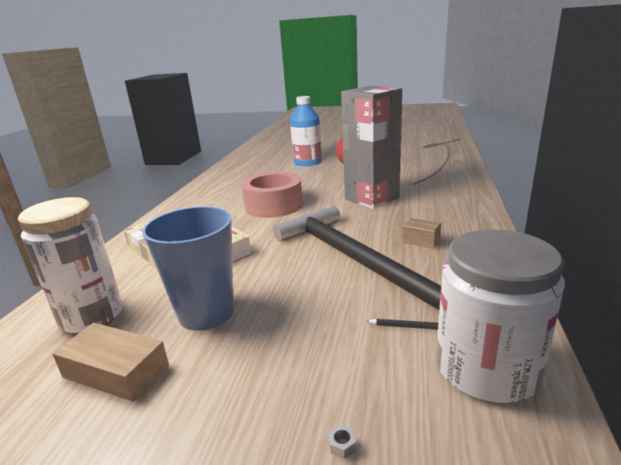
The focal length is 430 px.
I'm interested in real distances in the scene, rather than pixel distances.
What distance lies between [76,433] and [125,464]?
0.200ft

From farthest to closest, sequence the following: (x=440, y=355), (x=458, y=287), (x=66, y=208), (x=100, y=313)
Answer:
(x=100, y=313) > (x=66, y=208) > (x=440, y=355) > (x=458, y=287)

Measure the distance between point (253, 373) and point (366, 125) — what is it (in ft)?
1.44

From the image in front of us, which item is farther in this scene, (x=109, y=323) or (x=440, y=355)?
(x=109, y=323)

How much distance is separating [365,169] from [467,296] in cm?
42.6

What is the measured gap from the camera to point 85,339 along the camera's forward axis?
0.42 m

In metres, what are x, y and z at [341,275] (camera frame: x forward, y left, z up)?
(0.551, -0.039, -0.055)

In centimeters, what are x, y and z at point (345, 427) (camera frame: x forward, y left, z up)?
(33.1, -2.7, -15.1)

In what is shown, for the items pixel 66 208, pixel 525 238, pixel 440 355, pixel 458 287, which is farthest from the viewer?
pixel 66 208

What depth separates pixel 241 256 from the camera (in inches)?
23.91

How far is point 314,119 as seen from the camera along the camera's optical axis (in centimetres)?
94.9

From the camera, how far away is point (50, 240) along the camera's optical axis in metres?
0.42

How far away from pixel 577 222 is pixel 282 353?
1.11 metres

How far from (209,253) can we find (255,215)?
1.053 ft

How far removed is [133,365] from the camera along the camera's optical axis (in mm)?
381

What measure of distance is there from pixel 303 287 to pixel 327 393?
172 mm

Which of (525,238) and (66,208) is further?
(66,208)

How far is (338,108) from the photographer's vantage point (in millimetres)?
1643

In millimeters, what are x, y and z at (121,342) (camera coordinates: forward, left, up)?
(410, 180, -106)

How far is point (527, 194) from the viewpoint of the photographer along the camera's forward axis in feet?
7.61

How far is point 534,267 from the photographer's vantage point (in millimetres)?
313

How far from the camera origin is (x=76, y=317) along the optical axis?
461 millimetres
